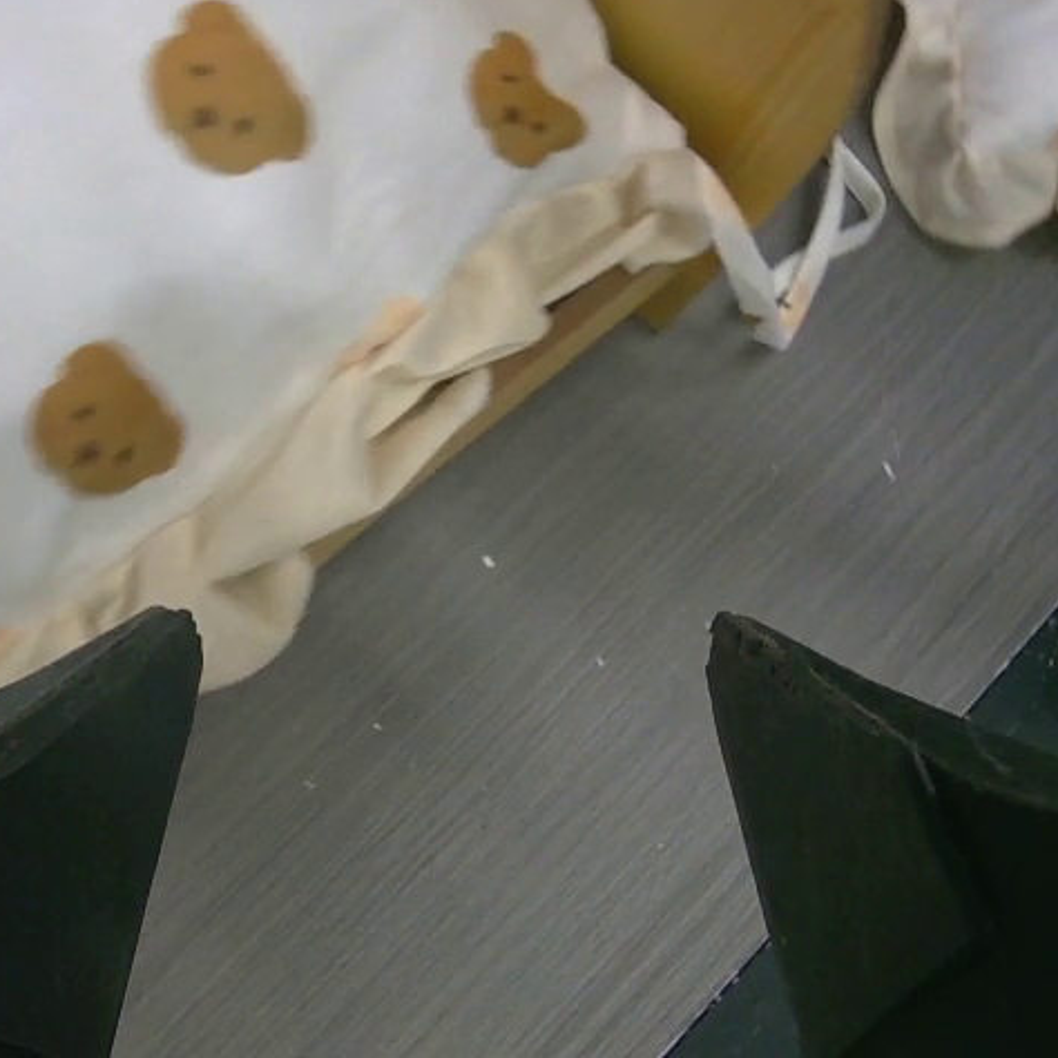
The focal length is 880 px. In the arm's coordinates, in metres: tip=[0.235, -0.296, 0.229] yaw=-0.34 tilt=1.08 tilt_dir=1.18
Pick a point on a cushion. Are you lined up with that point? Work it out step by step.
Cushion: at (1030, 108)
Where the gripper would land if it went straight down: (408, 676)
Error right in the image ~ 0.262 m
Error up in the image ~ 0.238 m
Image right, in the arm's axes = (cos(yaw), sin(yaw)) = (cos(-0.34), sin(-0.34)) = (0.943, -0.333)
Image up, in the arm's axes = (-sin(yaw), cos(yaw)) = (0.333, 0.943)
Move = error right * image right + error up * image up = 0.262 * (0.943, -0.333) + 0.238 * (0.333, 0.943) = (0.326, 0.137) m
Target = tip + move = (0.235, -0.296) + (0.326, 0.137) = (0.561, -0.159) m
Length of the move = sqrt(0.326**2 + 0.137**2) = 0.354 m
Lined up (within 0.02 m)? 0.354 >= 0.02, so no
